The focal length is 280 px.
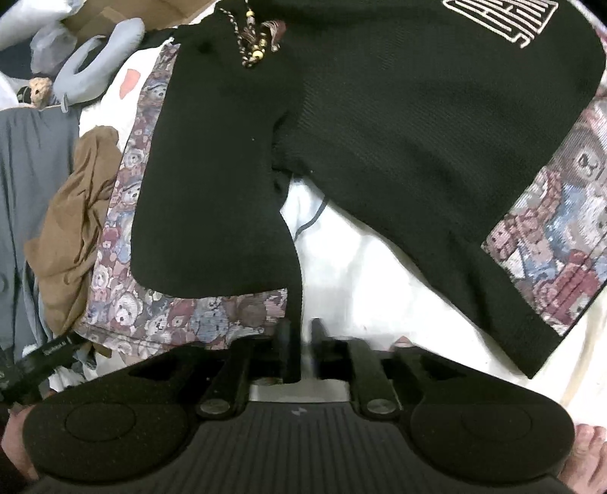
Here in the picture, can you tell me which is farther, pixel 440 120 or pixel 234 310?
pixel 234 310

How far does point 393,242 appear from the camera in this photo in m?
0.16

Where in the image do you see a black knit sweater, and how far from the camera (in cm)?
(398,125), 15.6 cm

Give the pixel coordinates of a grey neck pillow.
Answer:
[91, 61]

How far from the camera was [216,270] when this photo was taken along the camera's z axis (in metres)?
0.19

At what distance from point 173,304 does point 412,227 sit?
0.19 metres

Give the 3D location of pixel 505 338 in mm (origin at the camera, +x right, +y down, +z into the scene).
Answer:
(104, 41, 111)

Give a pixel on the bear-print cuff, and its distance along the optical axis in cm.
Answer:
[182, 308], 21.0 cm

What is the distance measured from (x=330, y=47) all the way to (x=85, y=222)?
1.492ft

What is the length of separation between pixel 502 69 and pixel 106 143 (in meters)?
0.61

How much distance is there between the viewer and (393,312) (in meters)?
0.16

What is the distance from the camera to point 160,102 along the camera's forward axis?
362 millimetres

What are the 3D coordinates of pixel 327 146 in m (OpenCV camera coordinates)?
(0.018, -0.074, 0.175)

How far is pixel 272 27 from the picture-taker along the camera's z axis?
222 mm

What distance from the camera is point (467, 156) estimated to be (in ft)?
0.44

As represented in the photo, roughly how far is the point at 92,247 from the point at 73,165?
342mm

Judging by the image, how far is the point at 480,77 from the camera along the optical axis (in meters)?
0.13

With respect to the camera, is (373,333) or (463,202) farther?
(373,333)

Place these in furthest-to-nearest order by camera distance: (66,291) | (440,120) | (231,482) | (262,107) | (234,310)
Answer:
(66,291) → (262,107) → (234,310) → (440,120) → (231,482)

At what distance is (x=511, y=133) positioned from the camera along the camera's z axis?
4.63 inches
